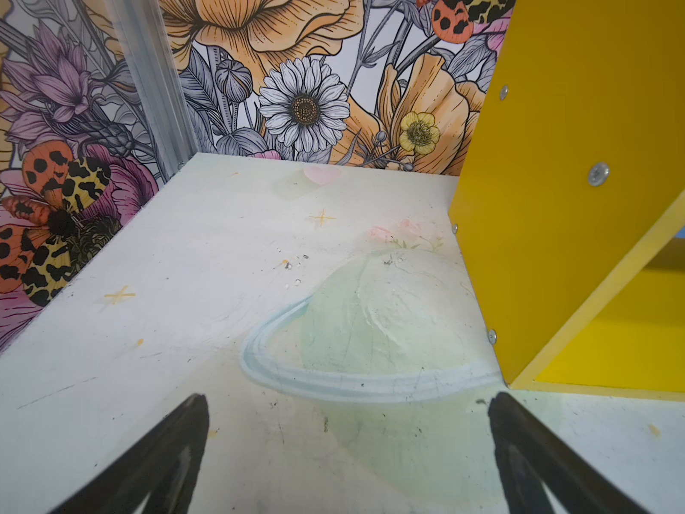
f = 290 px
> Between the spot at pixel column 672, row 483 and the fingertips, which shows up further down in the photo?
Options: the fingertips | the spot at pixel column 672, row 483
the spot at pixel column 672, row 483
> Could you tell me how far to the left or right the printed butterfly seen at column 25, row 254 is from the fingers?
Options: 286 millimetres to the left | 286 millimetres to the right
286 millimetres to the left
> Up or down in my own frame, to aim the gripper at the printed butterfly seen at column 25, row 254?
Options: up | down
down
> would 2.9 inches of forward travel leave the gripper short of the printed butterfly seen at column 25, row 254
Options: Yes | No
Yes
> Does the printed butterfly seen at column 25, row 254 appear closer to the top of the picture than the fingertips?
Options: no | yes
yes
